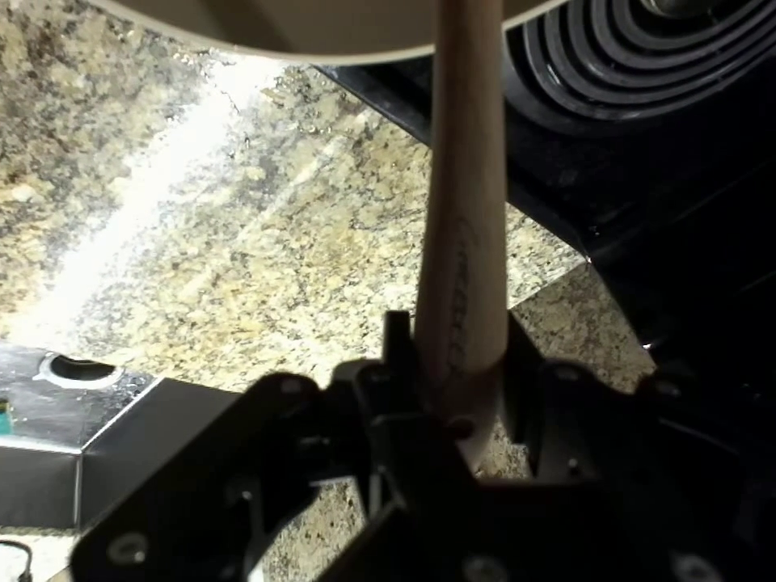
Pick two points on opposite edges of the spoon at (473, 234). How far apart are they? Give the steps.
Actual size ≈ 1.9 cm
Edge pixels: (424, 234), (505, 234)
Apparent size = 505 − 424 = 81 px
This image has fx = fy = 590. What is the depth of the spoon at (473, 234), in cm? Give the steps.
Distance = focal length × actual size / apparent size = 590 × 1.9 / 81 = 13.8 cm
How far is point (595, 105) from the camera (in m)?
0.356
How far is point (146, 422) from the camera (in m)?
0.941
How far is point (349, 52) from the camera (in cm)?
17.7
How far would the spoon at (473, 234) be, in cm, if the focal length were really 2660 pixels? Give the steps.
Distance = focal length × actual size / apparent size = 2660 × 1.9 / 81 = 62.4 cm
